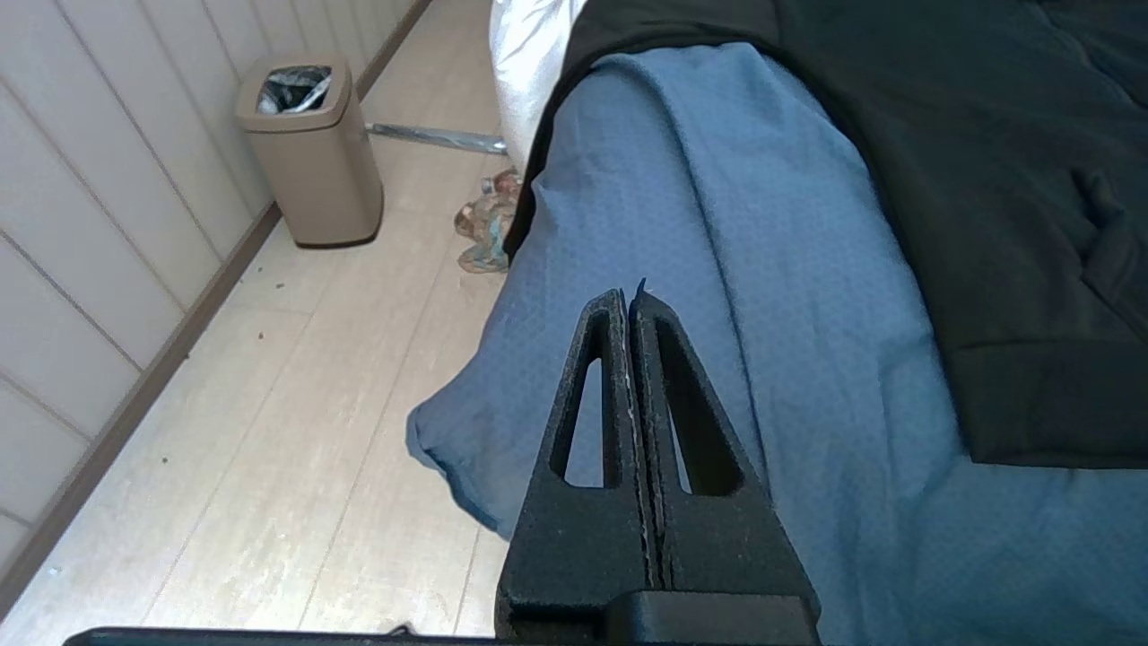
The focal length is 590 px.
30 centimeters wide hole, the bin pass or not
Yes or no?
yes
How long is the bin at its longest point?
37.1 centimeters
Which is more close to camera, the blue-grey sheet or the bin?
the blue-grey sheet
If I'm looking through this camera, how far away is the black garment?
45.7 centimeters
